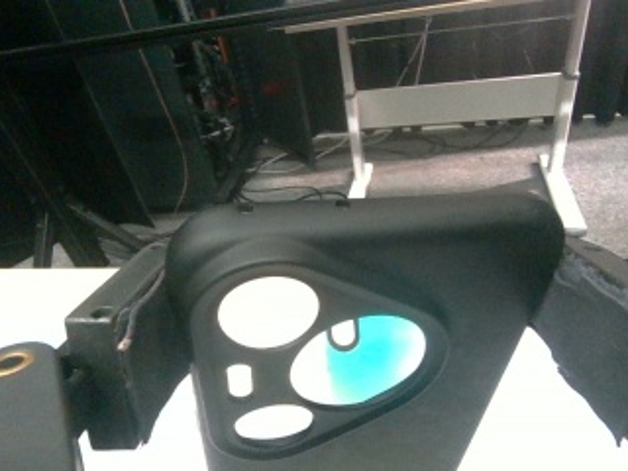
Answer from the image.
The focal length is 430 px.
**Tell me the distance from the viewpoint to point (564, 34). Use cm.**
About 154.0 centimetres.

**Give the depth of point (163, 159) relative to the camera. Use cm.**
About 154.5 centimetres.

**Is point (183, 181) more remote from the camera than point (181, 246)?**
Yes.

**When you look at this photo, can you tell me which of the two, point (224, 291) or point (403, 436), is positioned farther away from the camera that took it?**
Point (403, 436).

